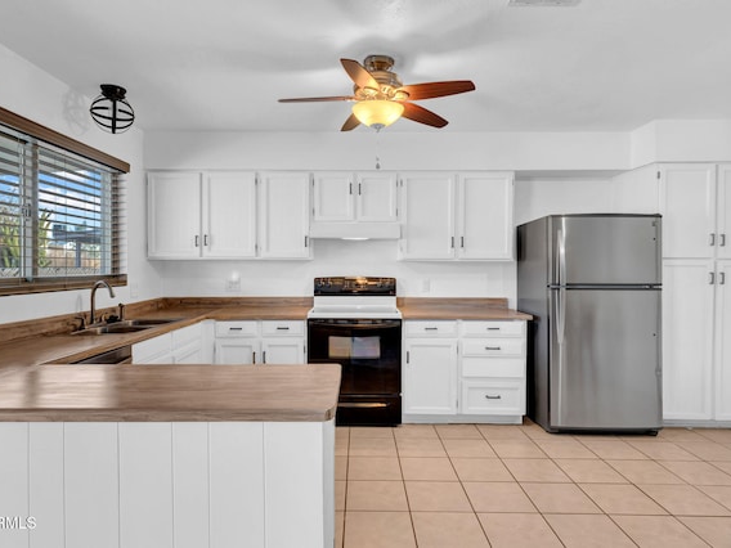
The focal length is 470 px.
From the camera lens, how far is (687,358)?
3.64m

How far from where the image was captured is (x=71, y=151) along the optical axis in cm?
284

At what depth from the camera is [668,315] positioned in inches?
143

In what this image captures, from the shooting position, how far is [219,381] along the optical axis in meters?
1.54

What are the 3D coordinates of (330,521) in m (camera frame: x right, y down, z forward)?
(-0.10, 0.70, 1.34)

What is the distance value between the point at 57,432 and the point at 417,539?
159 centimetres

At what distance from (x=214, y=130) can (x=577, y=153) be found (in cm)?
298

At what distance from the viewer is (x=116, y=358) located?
92.5 inches

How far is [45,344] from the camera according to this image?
2288mm

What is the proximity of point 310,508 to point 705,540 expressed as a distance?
203 centimetres

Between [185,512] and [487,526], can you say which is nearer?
[185,512]

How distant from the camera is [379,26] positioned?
2.13m

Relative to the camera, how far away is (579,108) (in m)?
3.30

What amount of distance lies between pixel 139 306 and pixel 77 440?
2.69m

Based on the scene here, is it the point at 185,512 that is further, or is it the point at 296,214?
the point at 296,214

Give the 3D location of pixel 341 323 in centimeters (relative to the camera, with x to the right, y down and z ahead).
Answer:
(-19, 38, 363)

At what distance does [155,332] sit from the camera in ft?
8.90

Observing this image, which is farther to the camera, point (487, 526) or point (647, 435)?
point (647, 435)

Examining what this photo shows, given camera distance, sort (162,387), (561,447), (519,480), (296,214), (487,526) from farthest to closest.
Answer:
(296,214) → (561,447) → (519,480) → (487,526) → (162,387)

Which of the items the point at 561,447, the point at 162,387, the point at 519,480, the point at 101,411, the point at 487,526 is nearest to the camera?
the point at 101,411

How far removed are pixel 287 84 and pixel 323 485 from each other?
234cm

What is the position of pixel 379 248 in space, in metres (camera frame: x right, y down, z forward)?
(0.12, -0.23, 4.23)

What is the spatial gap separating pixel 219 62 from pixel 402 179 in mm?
1802
